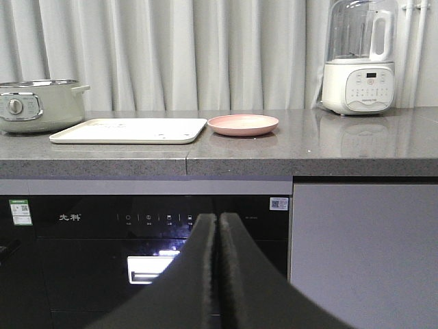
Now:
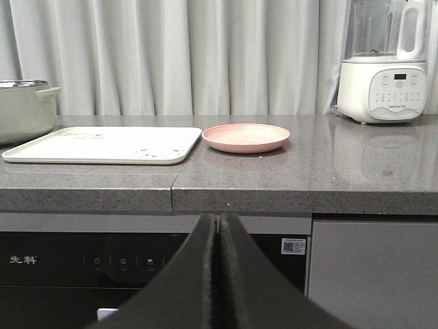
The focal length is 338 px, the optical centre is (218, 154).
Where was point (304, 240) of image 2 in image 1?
[287, 199]
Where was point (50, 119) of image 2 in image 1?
[81, 112]
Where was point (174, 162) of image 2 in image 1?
[186, 142]
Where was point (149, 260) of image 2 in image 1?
[168, 216]
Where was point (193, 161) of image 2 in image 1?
[201, 141]
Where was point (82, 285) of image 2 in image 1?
[116, 237]
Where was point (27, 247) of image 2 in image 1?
[73, 207]
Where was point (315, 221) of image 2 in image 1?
[295, 184]
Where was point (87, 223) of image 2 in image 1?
[122, 187]
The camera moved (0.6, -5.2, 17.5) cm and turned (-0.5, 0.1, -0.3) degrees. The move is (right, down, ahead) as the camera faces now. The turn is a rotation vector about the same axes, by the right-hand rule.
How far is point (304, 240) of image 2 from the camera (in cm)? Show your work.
Same point in image 1: (287, 199)
Lens distortion: small
With the camera's turn undone = (287, 199) rotated by (0.5, -0.1, 0.3) degrees = (286, 196)
Shift in y = 196 - 240 = -44 px
Pixels from centre = 196 - 154 = 42 px
Depth = (focal length · move down - pixels from centre · move ahead) / shift = (338 · (-5.2) - 42 · 17.5) / (-44) = (-1757.6 - 735) / (-44) = -2492.6 / (-44) = 56.6 cm
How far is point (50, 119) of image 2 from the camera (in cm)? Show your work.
Same point in image 1: (81, 112)
Lens distortion: small
With the camera's turn undone = (81, 112) rotated by (0.5, -0.1, 0.3) degrees = (80, 108)
Shift in x = 80 - 50 = 30 px
Pixels from centre = 80 - 218 = -138 px
Depth = (focal length · move right - pixels from centre · move ahead) / shift = (338 · 0.6 - (-138) · 17.5) / 30 = (202.8 - (-2415)) / 30 = 2617.8 / 30 = 87.3 cm
